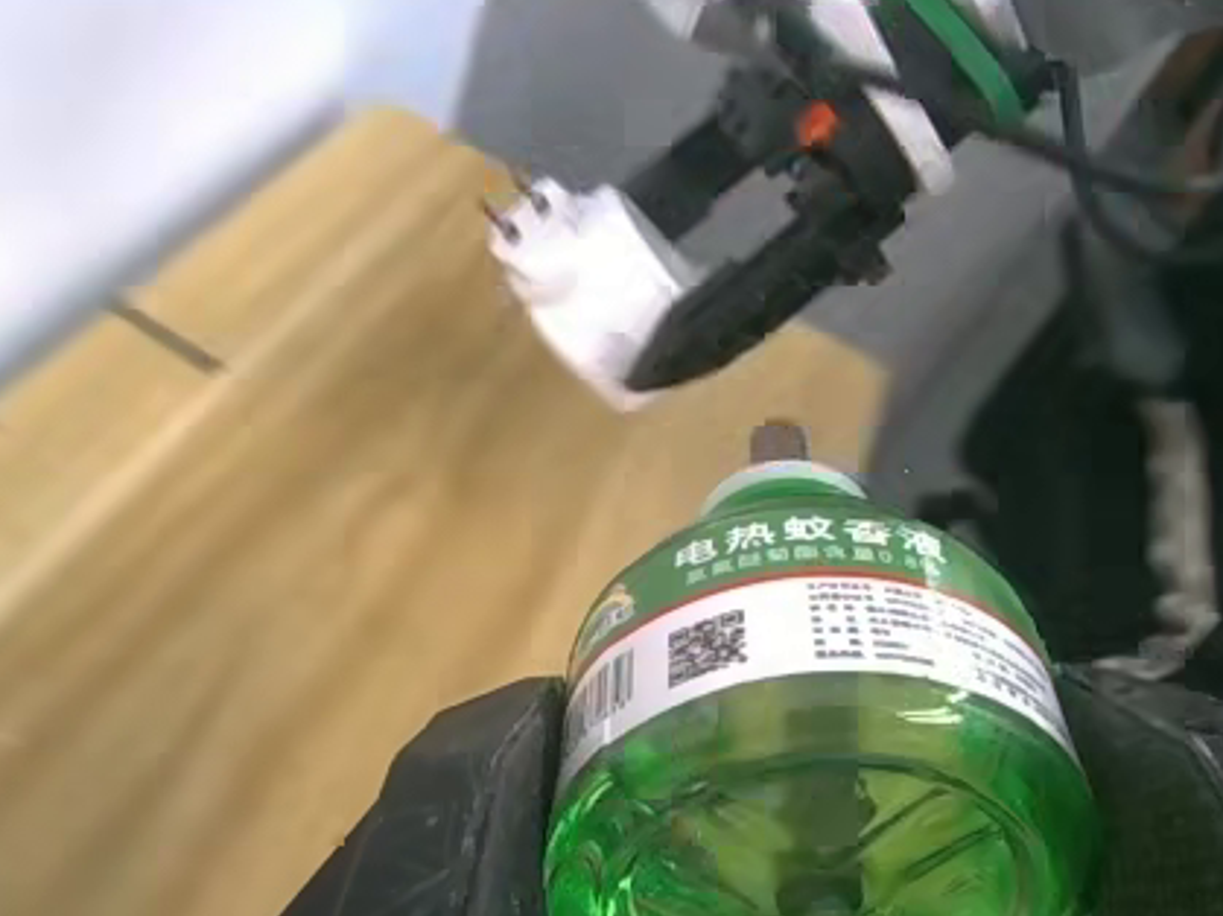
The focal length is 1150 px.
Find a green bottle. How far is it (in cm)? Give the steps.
Pixel: (824, 824)
Edges: (568, 727), (1086, 795)
Apparent size = √((1086 − 568)² + (795 − 727)²) = 522 px
Real size ≈ 3.9 cm
Depth = focal length × real size / apparent size = 1150 × 3.9 / 522 = 8.6 cm
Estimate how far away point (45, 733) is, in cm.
30.1
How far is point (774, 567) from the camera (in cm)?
8.9
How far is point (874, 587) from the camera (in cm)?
8.6
